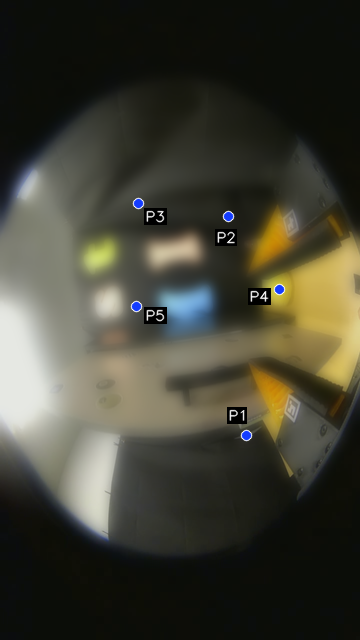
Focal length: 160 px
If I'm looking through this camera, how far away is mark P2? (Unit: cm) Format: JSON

{"value_cm": 76.5}

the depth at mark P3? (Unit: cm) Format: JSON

{"value_cm": 74.5}

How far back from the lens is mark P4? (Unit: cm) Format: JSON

{"value_cm": 55.6}

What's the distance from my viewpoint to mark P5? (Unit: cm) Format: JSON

{"value_cm": 91.6}

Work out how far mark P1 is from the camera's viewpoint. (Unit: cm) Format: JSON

{"value_cm": 96.3}

